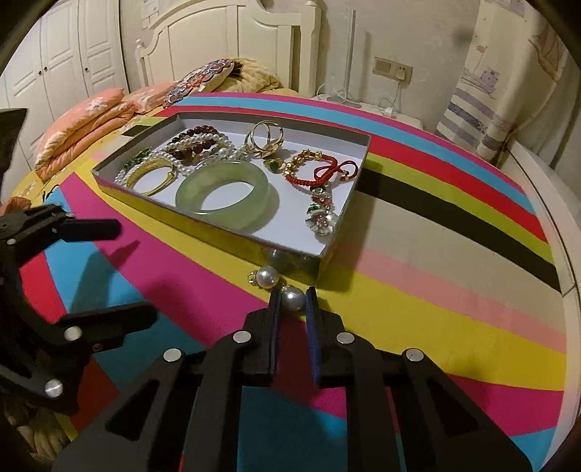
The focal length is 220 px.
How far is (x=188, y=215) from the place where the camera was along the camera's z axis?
0.441 feet

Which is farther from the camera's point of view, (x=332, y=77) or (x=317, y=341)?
(x=332, y=77)

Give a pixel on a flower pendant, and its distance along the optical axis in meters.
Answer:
[321,222], 0.154 meters

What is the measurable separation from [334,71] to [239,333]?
1131mm

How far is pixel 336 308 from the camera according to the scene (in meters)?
0.128

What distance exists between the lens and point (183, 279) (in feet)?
0.454

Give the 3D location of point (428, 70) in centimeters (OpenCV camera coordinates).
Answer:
(57.6, -72.1, 60.5)

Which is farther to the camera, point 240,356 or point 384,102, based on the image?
point 384,102

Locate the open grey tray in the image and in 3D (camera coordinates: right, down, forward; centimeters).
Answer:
(218,229), at (-4.5, -0.7, 13.1)

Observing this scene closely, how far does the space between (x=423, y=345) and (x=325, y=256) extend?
3.35 inches

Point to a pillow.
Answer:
(84,120)

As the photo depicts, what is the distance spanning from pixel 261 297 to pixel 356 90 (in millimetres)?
1071

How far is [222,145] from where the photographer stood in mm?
234

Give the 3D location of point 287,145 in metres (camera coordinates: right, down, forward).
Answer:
(-0.006, -0.109, 0.243)

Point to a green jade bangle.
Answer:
(187, 198)

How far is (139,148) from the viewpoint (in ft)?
0.788

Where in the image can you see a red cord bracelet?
(320, 171)

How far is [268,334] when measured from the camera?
83 millimetres

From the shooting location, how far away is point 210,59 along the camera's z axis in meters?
0.945

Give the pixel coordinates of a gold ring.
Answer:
(265, 138)

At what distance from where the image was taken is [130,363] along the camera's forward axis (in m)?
0.097

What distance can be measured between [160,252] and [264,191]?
0.308 ft

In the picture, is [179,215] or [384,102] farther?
[384,102]
